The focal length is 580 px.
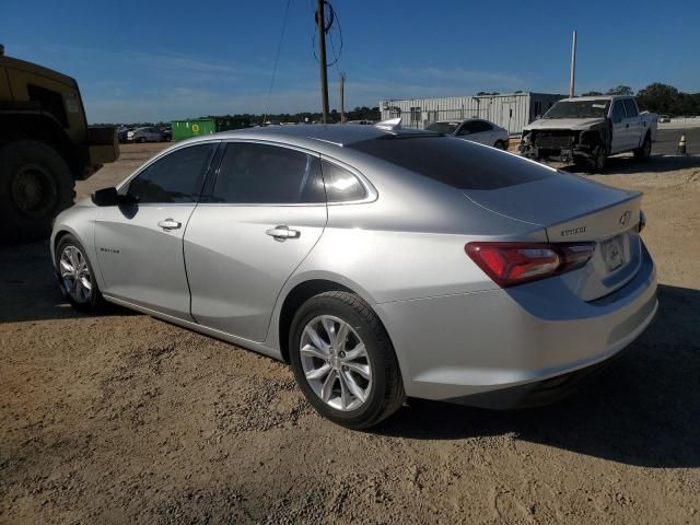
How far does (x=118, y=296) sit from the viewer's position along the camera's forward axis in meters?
4.40

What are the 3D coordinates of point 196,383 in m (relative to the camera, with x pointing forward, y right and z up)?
(3.60, -0.95, -0.75)

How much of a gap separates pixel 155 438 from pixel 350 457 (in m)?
1.03

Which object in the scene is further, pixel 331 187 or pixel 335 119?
pixel 335 119

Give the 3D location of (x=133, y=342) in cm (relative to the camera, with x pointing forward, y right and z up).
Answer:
(424, -157, -59)

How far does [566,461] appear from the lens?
8.93ft

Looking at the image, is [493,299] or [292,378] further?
[292,378]

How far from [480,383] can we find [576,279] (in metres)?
0.61

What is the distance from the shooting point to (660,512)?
2.36m

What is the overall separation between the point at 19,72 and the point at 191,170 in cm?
508

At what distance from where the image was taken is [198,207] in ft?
12.2

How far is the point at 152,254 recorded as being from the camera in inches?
156

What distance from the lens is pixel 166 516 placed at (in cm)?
241

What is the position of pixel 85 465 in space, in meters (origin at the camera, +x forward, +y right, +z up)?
(2.77, -1.26, -0.96)

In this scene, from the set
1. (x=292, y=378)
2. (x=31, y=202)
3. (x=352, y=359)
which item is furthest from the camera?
(x=31, y=202)

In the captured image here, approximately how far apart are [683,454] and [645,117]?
15814 mm

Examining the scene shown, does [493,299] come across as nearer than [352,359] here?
Yes

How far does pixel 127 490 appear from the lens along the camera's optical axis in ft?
8.45

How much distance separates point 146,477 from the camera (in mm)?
2674

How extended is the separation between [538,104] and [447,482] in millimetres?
42344

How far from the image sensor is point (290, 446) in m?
2.90

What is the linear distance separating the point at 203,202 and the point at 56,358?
5.06 ft

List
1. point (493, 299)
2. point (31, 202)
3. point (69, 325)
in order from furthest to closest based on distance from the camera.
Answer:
point (31, 202), point (69, 325), point (493, 299)
